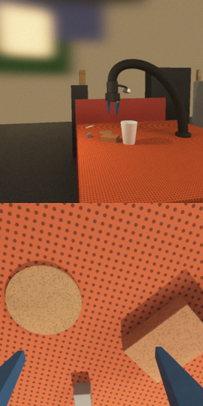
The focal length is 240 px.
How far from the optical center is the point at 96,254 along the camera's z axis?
26.3 centimetres

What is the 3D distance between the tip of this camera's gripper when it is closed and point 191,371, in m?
0.227

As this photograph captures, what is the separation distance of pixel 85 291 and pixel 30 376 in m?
0.148

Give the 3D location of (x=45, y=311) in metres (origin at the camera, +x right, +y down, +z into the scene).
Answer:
(-0.067, 0.009, 0.286)

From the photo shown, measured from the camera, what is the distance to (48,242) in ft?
0.843

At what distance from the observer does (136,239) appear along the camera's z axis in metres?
0.257

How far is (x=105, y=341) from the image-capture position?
1.016 ft

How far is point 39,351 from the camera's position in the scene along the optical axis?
314 millimetres

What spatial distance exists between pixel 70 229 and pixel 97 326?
0.395 feet

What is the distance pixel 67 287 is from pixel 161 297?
11.1cm

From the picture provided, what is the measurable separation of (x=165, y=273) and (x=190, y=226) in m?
0.055

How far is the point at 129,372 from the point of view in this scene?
1.089ft

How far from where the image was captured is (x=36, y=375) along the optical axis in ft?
1.085

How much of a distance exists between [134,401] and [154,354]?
108 millimetres

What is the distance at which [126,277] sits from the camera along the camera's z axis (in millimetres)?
275

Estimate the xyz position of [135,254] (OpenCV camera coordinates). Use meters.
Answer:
(0.038, -0.056, 0.264)

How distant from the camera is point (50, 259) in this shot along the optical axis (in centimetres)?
26.5

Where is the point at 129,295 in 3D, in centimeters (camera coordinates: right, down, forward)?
(3.3, -1.0, 28.4)
